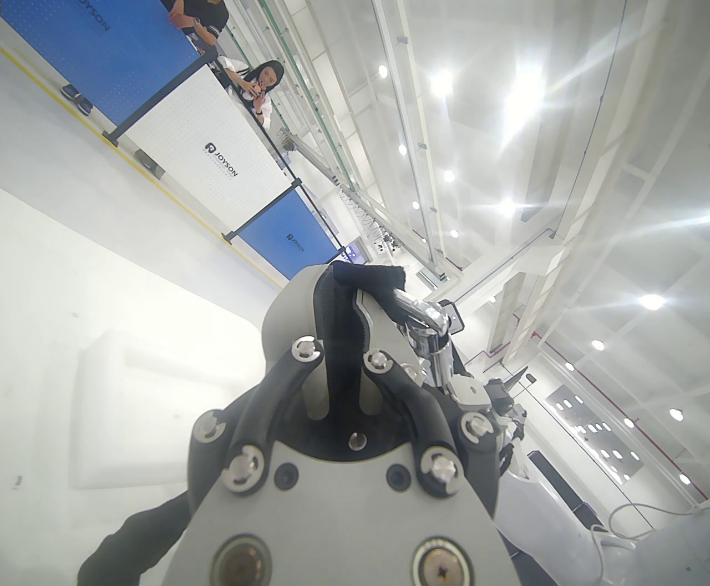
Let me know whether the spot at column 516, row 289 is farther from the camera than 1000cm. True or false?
False.
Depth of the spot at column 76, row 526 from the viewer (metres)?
0.190
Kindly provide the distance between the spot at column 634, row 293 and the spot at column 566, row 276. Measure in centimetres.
104.2
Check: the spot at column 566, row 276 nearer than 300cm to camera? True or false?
False.
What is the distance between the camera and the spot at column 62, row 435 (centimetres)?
22.6
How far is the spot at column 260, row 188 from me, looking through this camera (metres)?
2.904
